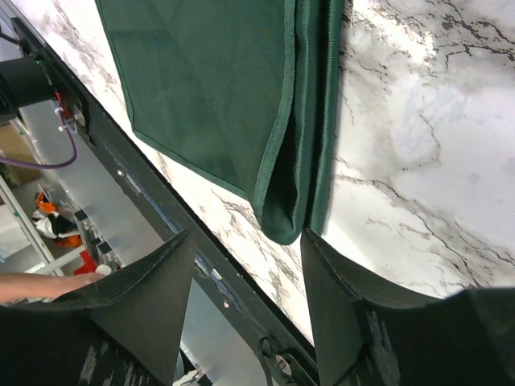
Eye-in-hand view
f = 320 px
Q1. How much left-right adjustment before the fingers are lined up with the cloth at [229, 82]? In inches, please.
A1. Left 0.4 inches

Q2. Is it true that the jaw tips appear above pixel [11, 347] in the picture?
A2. Yes

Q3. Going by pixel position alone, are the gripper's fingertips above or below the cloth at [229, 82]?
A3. Below

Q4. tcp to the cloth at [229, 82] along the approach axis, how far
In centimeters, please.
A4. Around 9.2 centimeters

